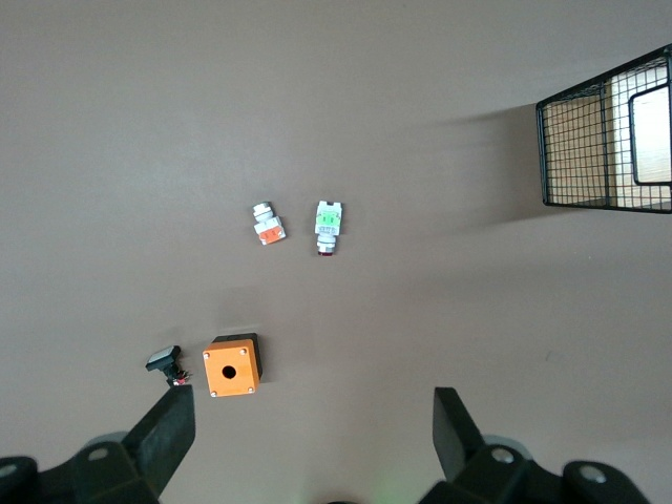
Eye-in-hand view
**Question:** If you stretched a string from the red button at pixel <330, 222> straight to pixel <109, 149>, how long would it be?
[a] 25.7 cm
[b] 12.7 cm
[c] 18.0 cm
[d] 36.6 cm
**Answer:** d

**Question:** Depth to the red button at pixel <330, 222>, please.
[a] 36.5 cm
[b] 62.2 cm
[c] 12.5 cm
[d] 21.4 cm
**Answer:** b

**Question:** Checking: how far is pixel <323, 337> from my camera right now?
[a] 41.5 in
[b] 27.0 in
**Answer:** b

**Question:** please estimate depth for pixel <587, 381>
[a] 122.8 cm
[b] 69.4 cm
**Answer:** b

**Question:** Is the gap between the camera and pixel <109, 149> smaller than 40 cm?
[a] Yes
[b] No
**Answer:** b

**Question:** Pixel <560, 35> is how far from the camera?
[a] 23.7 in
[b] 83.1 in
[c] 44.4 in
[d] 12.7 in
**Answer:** a

